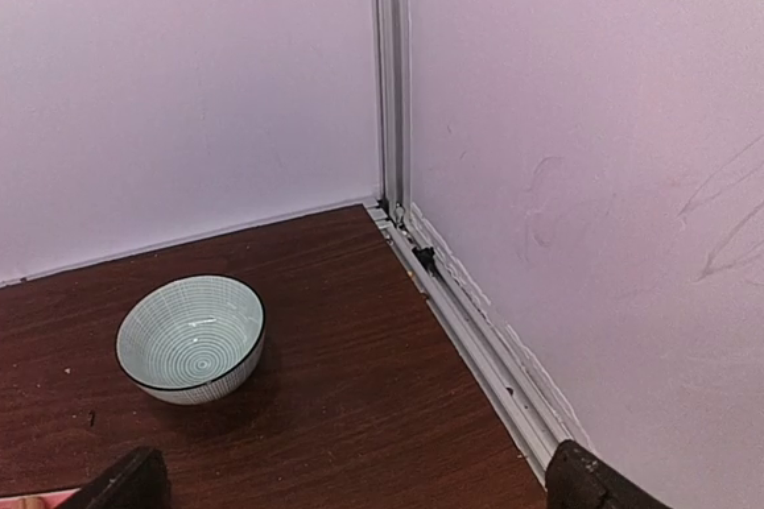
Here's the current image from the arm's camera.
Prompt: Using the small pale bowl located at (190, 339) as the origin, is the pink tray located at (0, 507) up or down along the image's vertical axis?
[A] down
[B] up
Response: A

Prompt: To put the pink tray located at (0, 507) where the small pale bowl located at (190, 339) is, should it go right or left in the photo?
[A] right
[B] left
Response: A

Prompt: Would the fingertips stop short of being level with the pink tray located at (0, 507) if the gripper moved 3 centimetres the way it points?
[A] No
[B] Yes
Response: B

